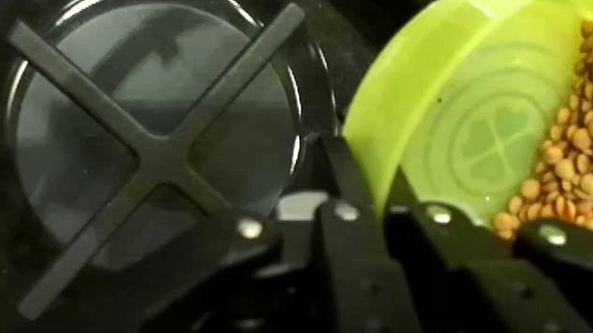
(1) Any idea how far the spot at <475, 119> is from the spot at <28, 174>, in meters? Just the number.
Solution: 0.168
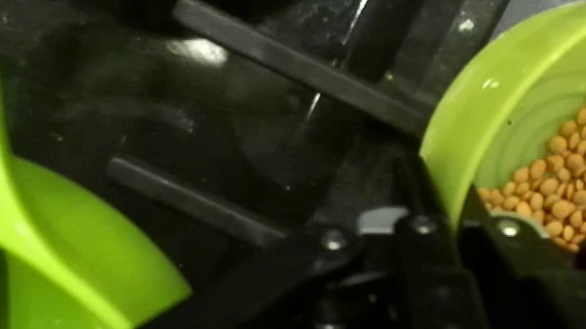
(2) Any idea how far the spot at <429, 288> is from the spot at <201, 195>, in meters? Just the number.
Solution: 0.127
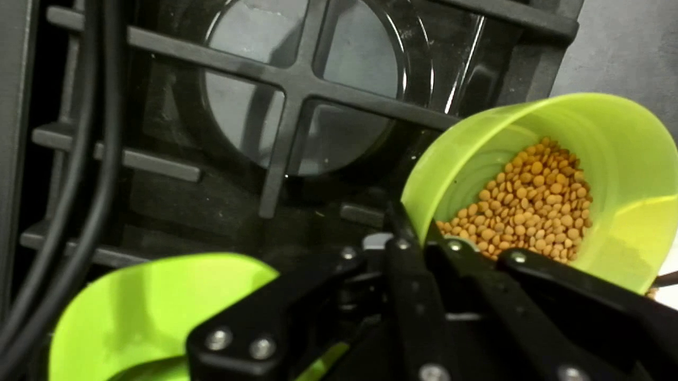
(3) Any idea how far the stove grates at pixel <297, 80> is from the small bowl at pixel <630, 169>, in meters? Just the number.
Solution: 0.158
